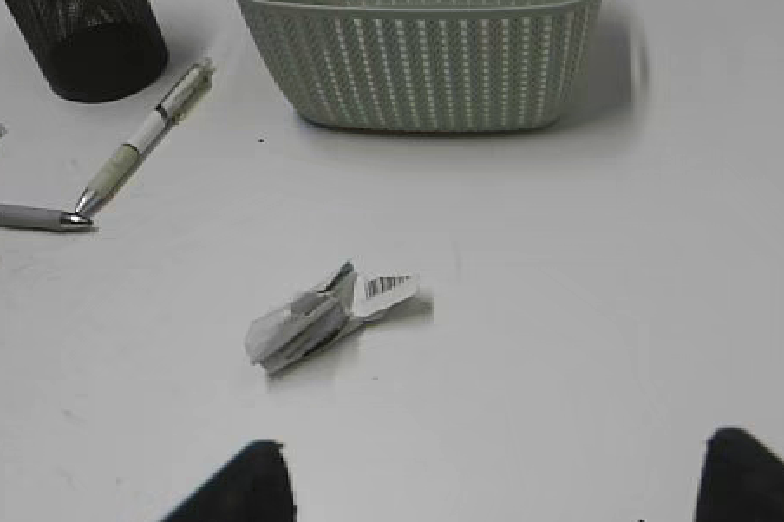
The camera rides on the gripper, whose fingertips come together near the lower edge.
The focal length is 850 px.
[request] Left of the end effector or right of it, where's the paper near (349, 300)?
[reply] Left!
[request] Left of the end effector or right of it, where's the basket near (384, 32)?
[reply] Left!
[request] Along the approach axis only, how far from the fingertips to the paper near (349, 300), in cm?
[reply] Approx. 30.2 cm.
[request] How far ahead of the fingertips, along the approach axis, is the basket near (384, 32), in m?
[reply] 0.373 m from the fingertips.
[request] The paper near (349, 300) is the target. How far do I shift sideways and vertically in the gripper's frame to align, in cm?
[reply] Move 7.1 cm to the left and 9.7 cm down.
